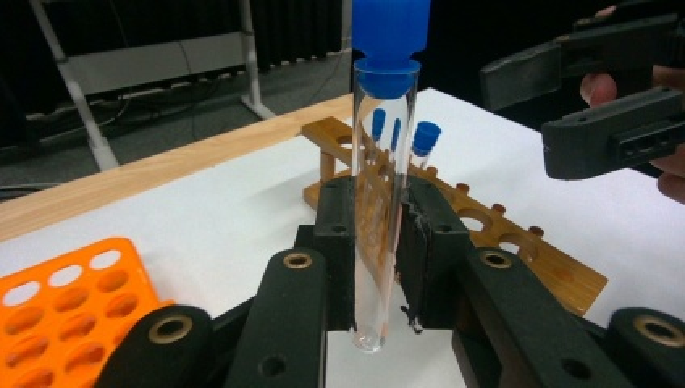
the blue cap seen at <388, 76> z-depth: 0.062 metres.
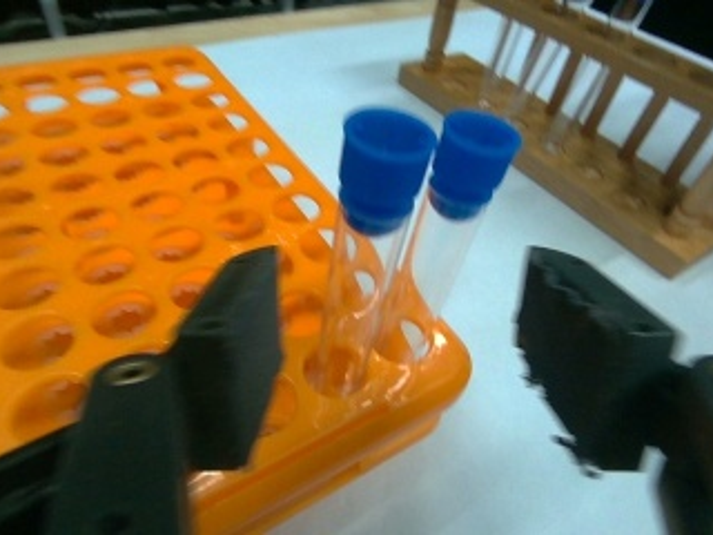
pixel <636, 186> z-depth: 0.285 metres.
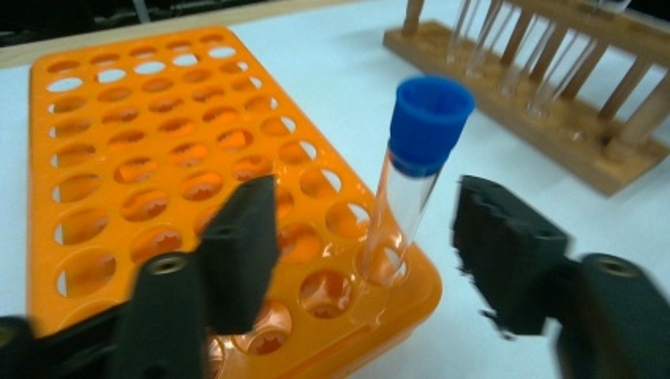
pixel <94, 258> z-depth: 0.121 metres.
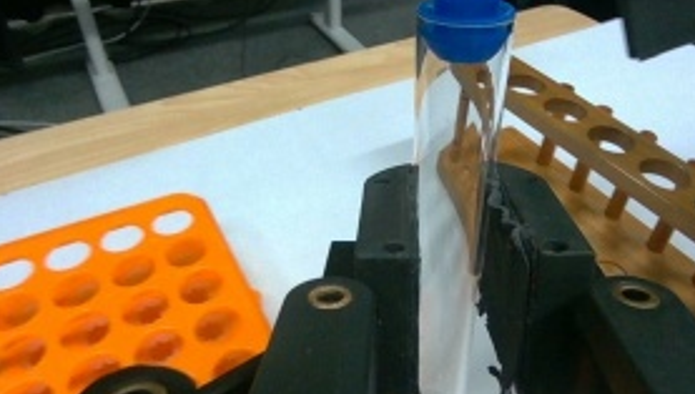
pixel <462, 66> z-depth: 0.067 metres.
